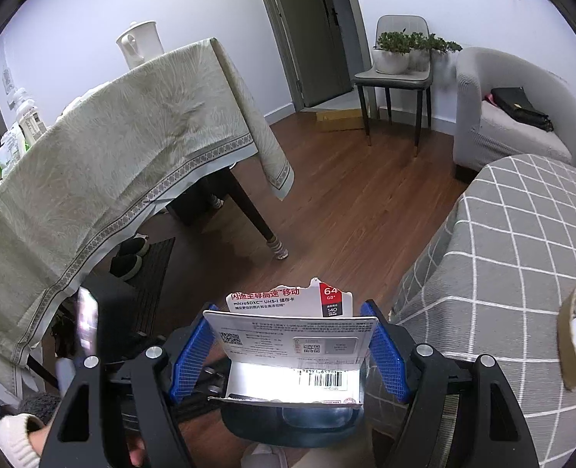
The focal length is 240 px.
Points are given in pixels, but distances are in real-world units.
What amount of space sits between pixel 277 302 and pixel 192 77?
449 millimetres

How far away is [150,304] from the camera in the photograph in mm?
846

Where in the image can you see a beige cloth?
(96, 166)

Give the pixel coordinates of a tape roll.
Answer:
(575, 350)

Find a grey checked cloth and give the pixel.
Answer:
(521, 273)

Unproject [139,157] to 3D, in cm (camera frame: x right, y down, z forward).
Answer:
(-27.6, -14.5, 36.2)

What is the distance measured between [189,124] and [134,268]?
899 mm

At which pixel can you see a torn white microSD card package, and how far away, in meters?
[293,339], 0.096 meters

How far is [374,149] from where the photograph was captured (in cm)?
126.0

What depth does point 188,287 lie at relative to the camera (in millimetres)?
871

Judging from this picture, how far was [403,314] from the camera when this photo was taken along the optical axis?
16.1cm

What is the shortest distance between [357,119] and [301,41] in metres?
1.134

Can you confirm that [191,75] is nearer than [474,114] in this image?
Yes

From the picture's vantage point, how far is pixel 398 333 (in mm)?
83

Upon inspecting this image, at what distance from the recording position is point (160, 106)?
350 millimetres

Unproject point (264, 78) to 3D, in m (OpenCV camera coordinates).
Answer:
(-0.210, -1.368, 1.753)

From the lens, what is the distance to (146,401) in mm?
46

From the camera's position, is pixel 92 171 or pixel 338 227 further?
pixel 338 227

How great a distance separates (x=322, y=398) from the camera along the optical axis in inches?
3.71

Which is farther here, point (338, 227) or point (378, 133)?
point (378, 133)

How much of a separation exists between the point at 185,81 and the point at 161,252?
0.929 m
